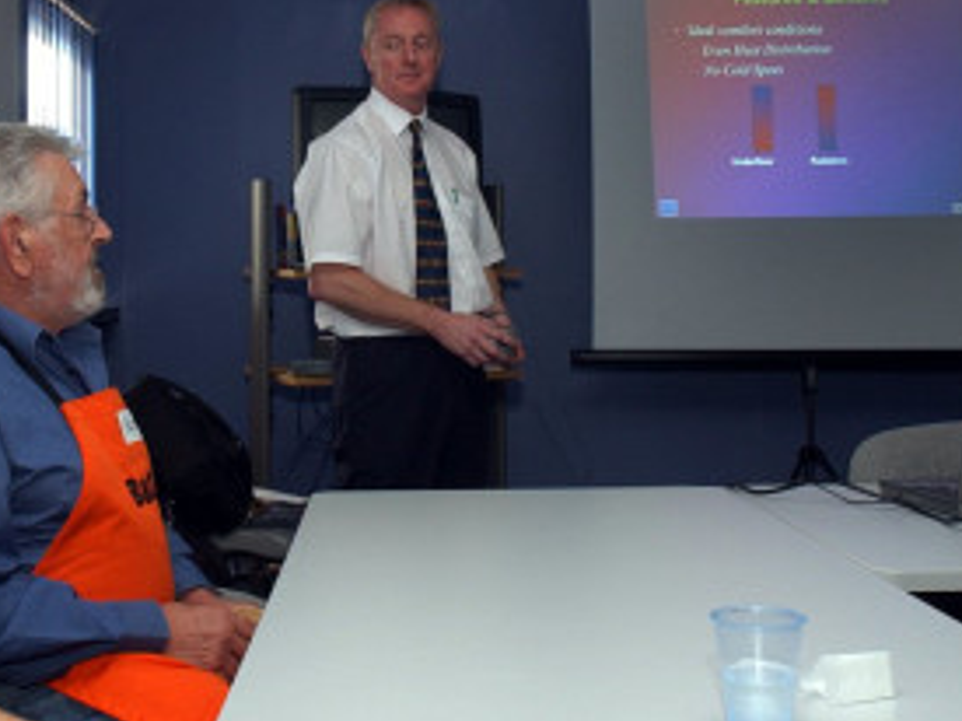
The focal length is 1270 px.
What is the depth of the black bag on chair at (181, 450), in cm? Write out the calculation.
Edge pixels: (146, 375), (207, 546)
Physical span ~ 40.2 cm
Apparent span = sqrt((207 - 146)**2 + (546 - 375)**2) = 182 px
Depth = focal length * physical span / apparent span = 1270 * 40.2 / 182 = 280.5 cm
